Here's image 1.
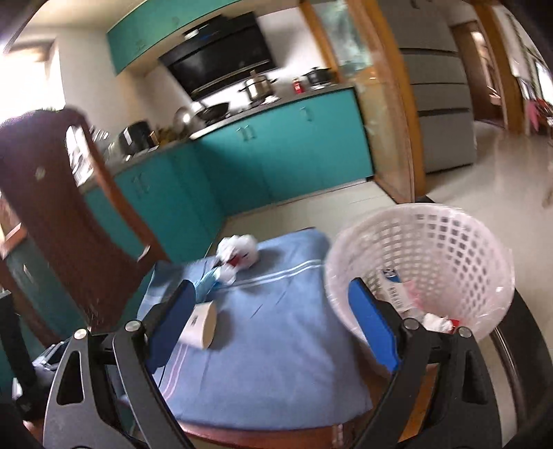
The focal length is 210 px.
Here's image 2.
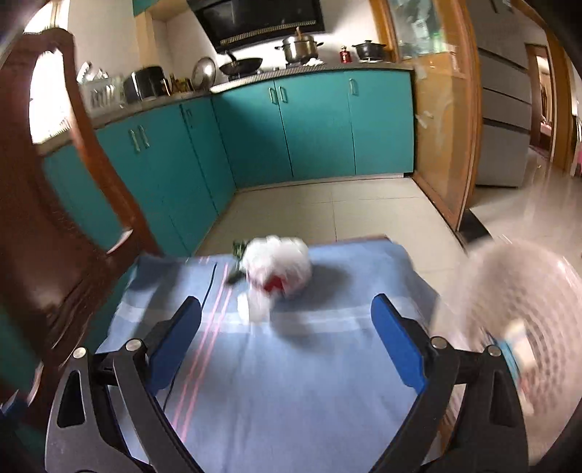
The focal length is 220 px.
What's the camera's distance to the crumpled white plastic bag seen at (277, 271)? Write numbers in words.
twenty-three centimetres

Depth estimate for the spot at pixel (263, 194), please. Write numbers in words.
one hundred fifty-one centimetres

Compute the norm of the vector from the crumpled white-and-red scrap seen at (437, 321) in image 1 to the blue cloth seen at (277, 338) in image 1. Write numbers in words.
twenty-four centimetres

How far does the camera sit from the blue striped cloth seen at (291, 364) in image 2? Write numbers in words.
twenty centimetres

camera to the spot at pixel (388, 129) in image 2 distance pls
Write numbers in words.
one hundred nineteen centimetres

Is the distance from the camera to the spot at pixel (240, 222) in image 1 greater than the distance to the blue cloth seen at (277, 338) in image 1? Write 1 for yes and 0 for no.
1

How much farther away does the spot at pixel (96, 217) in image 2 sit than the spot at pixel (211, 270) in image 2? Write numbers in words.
fifteen centimetres

